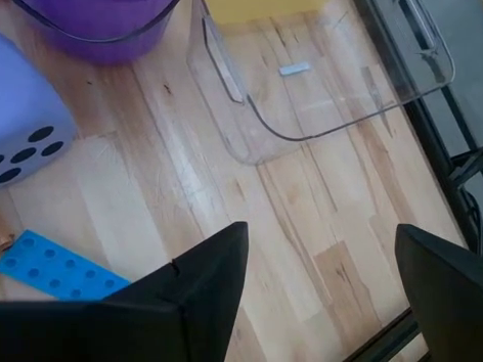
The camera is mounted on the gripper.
Q1. From the camera, which is not to the left of the other, the purple cup at (105, 28) or the purple die at (19, 125)?
1) the purple cup
2) the purple die
A1. 1

Q2. Would the purple die at (19, 125) be on the right or left hand side of a person looking over the camera's shoulder?
1) left
2) right
A2. 1

Q3. If the gripper swept sideways toward the studded blue brick at (38, 261), which of its sides, right or left, would the gripper reach last, as seen from the camera?
1) left
2) right
A3. 1

